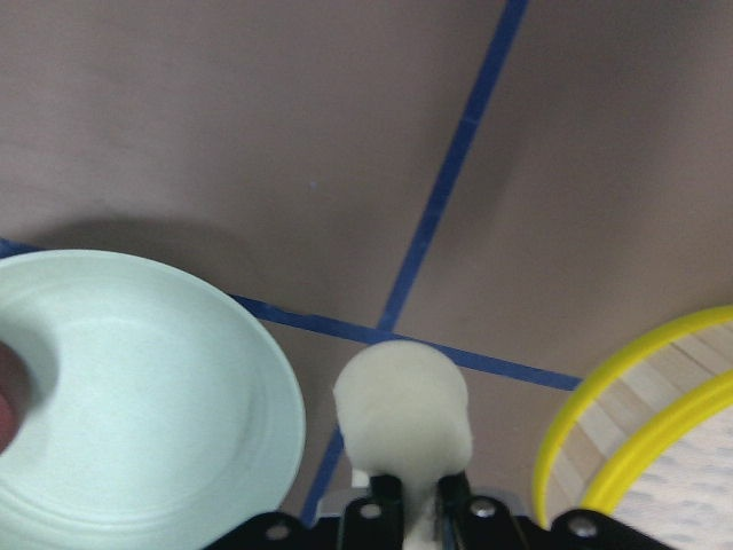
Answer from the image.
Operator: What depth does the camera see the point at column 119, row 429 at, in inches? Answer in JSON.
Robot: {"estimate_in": 11.2}
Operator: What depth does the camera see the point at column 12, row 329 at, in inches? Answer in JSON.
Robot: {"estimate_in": 10.0}
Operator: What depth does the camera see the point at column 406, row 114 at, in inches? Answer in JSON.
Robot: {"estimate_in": 9.8}
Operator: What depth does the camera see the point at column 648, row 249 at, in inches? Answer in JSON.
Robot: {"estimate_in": 11.6}
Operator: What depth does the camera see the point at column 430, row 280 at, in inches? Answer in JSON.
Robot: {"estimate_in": 11.1}
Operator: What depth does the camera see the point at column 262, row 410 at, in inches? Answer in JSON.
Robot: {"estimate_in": 11.3}
